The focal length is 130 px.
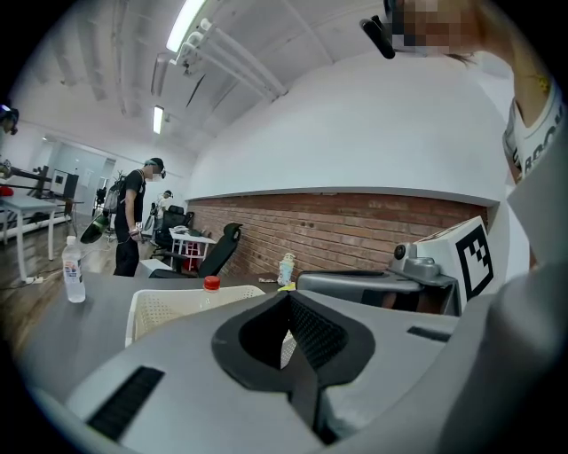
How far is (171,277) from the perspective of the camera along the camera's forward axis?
100.3 centimetres

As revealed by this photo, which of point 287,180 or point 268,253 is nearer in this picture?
point 287,180

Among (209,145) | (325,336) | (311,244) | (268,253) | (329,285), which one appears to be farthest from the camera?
(209,145)

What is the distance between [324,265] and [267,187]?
29.98 inches

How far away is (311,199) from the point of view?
98.0 centimetres

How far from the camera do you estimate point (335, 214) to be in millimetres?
847

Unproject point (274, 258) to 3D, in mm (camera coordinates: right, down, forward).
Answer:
(-88, 278, 1094)

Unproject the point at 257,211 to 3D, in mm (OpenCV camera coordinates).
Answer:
(-279, -139, 1345)

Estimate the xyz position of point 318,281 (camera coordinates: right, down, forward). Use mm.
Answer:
(29, 51, 113)

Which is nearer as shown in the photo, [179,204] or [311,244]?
[311,244]

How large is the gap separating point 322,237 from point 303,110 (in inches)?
46.04

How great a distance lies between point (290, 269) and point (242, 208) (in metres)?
0.985

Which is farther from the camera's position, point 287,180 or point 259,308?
point 287,180

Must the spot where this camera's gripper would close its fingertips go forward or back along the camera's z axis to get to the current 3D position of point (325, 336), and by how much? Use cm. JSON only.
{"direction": "back", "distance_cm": 5.0}

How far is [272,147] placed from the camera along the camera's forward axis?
119.8 centimetres

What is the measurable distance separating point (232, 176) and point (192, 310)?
1.635 m

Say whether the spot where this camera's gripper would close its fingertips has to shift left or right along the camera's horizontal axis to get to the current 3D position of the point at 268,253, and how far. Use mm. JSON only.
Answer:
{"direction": "left", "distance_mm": 154}

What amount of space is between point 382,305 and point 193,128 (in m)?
4.323

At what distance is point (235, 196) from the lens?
1699 mm

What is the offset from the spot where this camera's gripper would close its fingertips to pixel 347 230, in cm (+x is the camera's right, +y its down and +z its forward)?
(37.3, -1.7, 66.9)

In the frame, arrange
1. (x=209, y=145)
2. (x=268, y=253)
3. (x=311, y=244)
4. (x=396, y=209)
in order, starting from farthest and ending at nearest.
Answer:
(x=209, y=145), (x=268, y=253), (x=311, y=244), (x=396, y=209)

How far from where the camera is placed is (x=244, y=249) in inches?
54.00

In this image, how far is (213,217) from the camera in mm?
2066

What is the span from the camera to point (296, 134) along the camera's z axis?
1021 mm

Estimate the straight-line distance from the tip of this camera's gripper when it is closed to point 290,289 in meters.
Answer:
0.776

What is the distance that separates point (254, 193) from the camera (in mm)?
1309

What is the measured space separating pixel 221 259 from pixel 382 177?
4.086 feet
